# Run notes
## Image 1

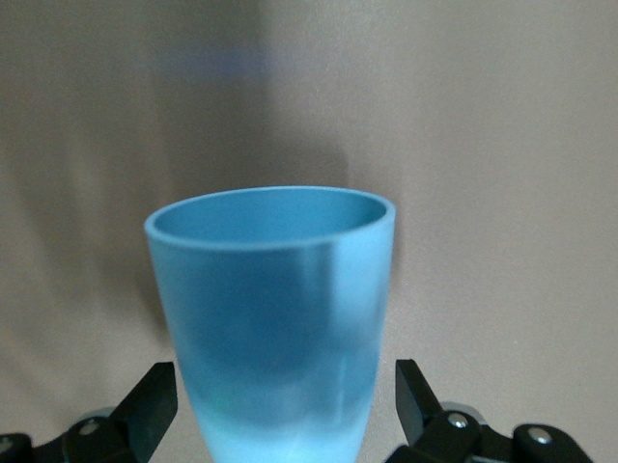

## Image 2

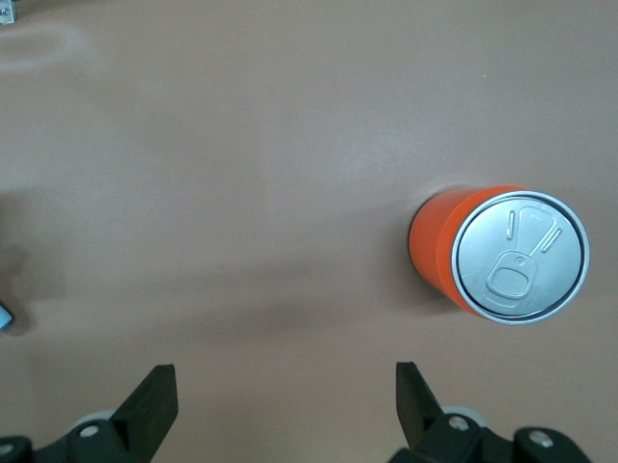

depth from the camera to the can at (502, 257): 45.4cm
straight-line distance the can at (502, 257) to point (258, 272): 39.8cm
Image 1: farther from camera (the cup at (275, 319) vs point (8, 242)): point (8, 242)
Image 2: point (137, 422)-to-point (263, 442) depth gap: 59.2cm
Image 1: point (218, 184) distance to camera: 15.6cm
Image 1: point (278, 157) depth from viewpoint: 15.6cm
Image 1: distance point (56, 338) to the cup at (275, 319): 11.7cm
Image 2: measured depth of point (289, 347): 68.6cm
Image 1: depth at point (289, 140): 15.5cm
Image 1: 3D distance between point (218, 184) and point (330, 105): 5.7cm
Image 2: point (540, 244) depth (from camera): 45.0cm
